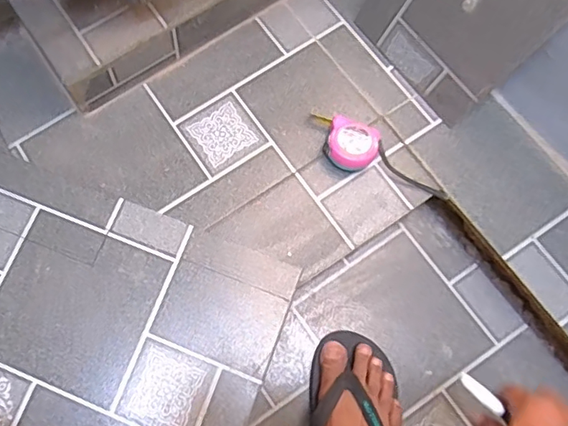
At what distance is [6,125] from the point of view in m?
0.676

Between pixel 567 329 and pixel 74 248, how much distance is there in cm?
62.4

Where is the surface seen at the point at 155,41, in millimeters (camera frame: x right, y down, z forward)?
(-174, -230, 670)

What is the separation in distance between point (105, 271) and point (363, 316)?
357 millimetres

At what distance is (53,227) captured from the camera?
0.627 meters

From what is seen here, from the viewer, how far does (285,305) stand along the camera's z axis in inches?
25.16

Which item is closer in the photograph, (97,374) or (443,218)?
(97,374)

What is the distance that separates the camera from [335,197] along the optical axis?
0.704 metres

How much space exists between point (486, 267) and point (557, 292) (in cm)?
9.4

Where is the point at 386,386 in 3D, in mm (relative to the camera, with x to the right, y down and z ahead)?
(124, 219, 666)

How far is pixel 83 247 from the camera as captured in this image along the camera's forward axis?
0.625 m

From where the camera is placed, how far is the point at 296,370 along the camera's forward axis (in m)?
0.702

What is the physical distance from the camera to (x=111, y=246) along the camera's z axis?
63.0cm

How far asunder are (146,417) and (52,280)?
20.5cm

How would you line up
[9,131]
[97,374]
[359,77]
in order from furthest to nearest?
[359,77]
[9,131]
[97,374]

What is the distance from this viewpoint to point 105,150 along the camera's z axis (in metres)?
0.684

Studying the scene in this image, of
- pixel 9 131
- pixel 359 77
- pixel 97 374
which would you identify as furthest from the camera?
pixel 359 77

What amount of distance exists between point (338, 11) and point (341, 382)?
53.5cm

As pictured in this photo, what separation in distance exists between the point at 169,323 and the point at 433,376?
14.25 inches

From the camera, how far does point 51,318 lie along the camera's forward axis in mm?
597

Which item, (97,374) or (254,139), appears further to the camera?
(254,139)

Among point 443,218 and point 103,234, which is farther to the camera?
point 443,218

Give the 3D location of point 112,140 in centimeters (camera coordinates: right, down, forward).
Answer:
(-24.2, -10.1, 69.0)
